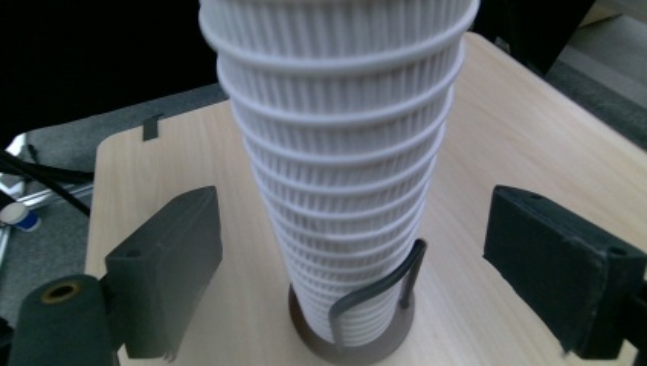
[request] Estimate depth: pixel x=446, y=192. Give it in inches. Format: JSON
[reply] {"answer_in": 13.9}
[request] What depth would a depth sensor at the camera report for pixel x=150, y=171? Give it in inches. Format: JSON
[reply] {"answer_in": 16.2}
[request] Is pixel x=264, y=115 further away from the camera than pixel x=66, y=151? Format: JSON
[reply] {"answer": false}
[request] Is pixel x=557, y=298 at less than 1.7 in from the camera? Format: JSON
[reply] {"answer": false}
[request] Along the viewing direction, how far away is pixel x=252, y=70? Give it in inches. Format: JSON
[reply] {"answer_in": 3.3}
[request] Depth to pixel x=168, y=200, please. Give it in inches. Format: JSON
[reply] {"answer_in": 15.0}
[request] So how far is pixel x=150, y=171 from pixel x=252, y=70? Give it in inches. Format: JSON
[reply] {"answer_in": 15.1}
